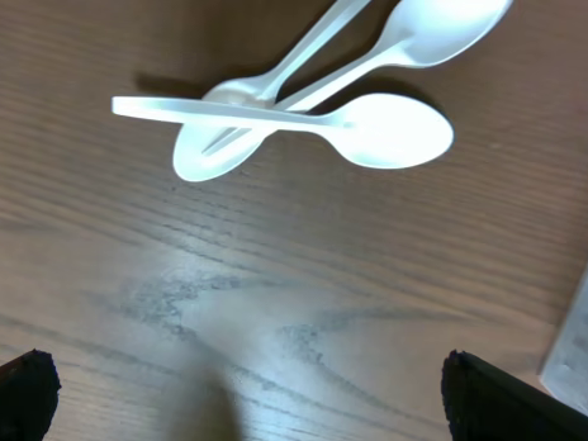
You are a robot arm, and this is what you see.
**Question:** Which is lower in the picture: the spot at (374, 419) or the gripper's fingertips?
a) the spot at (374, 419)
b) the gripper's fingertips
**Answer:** a

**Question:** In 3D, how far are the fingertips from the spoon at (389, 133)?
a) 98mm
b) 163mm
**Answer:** b

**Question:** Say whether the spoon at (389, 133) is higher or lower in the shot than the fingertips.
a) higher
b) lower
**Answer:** a

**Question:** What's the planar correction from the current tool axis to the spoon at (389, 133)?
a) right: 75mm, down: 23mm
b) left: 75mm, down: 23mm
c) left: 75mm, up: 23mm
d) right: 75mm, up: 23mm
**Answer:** d

